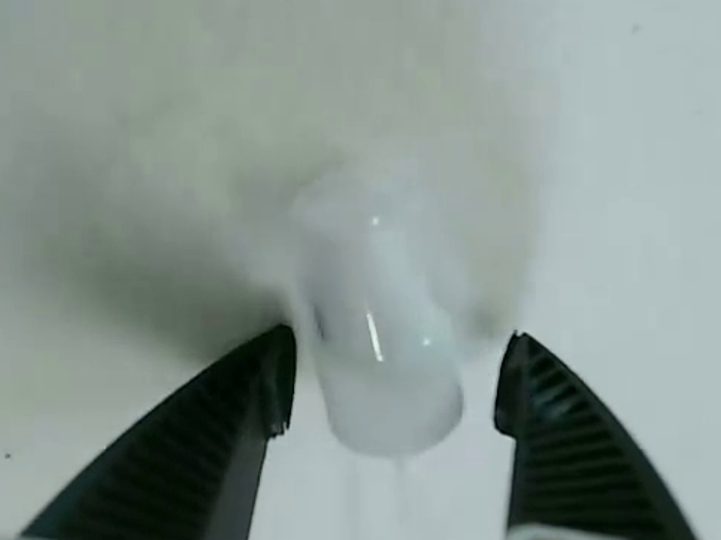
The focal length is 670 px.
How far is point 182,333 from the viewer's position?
132 mm

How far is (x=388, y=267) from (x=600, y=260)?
49 mm

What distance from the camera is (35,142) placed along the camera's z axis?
0.348 ft

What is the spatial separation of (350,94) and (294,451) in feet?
0.28

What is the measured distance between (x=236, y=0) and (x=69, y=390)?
0.08 meters

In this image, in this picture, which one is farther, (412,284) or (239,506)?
(412,284)

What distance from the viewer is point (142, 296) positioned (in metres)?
0.12

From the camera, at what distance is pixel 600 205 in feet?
0.47

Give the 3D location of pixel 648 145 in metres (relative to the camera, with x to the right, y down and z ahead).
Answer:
(0.058, -0.025, 0.137)

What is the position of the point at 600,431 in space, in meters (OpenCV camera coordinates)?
(0.035, 0.024, 0.102)

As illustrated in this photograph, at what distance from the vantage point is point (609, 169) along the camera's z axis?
0.14m

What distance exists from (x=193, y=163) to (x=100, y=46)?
0.076 ft

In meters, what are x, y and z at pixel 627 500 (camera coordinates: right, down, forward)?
(0.034, 0.030, 0.089)

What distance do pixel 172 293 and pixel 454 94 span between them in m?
0.06

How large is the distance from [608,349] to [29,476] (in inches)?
5.24

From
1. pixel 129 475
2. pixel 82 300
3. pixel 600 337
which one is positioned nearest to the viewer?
pixel 129 475

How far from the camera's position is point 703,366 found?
0.18 meters

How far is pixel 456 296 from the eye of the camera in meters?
0.14

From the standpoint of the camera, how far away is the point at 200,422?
10.5 centimetres

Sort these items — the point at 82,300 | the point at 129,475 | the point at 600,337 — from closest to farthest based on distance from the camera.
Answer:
the point at 129,475 → the point at 82,300 → the point at 600,337

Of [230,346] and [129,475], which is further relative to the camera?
[230,346]

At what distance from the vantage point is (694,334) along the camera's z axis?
170mm

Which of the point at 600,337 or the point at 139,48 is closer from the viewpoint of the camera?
the point at 139,48
